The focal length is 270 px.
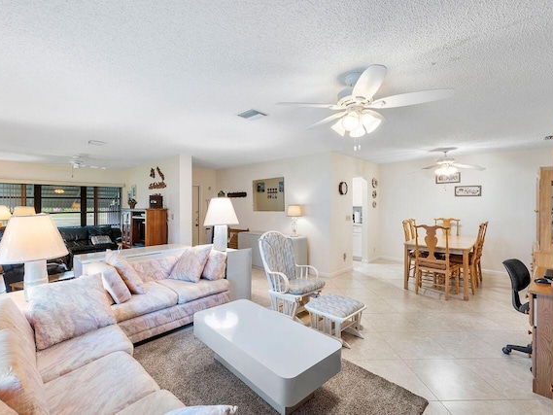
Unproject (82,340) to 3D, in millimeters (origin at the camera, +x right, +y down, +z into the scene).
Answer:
(-1381, 944, 1869)

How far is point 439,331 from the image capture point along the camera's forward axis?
10.0 ft

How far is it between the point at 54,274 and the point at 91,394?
3319mm

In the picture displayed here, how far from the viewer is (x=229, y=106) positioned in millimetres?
2746

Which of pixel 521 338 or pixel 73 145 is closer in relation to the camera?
pixel 521 338

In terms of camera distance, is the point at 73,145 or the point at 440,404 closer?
the point at 440,404

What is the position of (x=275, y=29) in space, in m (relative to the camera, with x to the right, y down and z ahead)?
(-0.01, -1.02, 1.56)

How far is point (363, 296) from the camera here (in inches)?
165

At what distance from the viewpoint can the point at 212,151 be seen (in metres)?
4.98

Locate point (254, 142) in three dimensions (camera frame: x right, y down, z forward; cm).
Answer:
(-37, -105, 433)

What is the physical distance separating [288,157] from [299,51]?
4051 mm

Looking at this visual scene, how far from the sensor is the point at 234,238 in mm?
6658

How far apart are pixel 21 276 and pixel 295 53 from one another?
15.0 feet

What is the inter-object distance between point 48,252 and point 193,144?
9.15 feet

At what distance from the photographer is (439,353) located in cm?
262

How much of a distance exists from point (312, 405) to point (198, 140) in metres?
3.63

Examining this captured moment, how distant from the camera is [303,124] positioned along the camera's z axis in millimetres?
3417

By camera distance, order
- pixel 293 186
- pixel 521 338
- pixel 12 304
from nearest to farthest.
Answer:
pixel 12 304, pixel 521 338, pixel 293 186

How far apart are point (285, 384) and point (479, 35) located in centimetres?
237

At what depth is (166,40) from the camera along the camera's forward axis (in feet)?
5.35

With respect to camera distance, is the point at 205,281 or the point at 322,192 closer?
the point at 205,281

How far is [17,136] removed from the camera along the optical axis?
376 centimetres

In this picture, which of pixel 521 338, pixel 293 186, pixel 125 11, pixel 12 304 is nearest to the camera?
pixel 125 11
